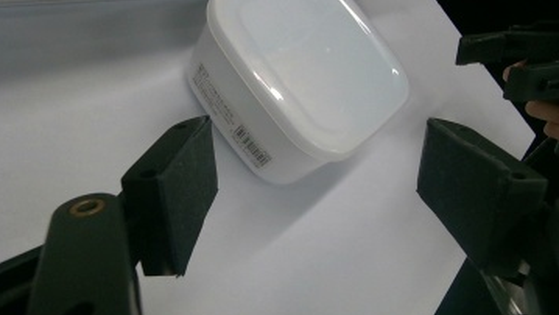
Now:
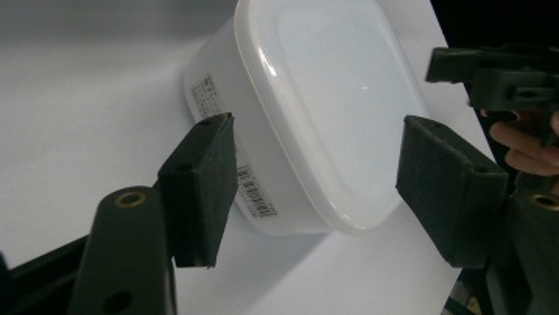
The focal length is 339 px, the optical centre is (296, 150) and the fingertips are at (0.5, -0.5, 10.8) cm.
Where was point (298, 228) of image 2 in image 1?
[300, 168]
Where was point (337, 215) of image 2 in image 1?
[325, 152]
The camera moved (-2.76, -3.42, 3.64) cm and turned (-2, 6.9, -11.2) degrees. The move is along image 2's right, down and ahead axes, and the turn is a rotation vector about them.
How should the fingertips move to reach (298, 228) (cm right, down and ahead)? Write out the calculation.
Match in image 1: (300, 168)
Lens distortion: small
Without the rotation = (300, 168) rotated by (2, -6.9, 11.2) degrees = (257, 153)
Parallax in y = 153 - 228 = -75 px
Pixels from centre = 153 - 150 = 3 px
Depth = (focal length * move down - pixels from centre * move ahead) / parallax = (339 * (-3.42) - 3 * 3.64) / (-75) = (-1159.38 - 10.92) / (-75) = -1170.3 / (-75) = 15.6 cm
Right of the camera = (x - centre x) * depth / focal length = (298 - 296) * 15.6 / 339 = 0.1 cm
Down from the camera = (y - centre y) * depth / focal length = (228 - 150) * 15.6 / 339 = 3.6 cm
From the fingertips = (right, down, depth) - fingertips = (0.1, 3.6, 15.6) - (0.5, -0.5, 10.8) = (-0.4, 4.1, 4.8) cm
Between the fingers? no
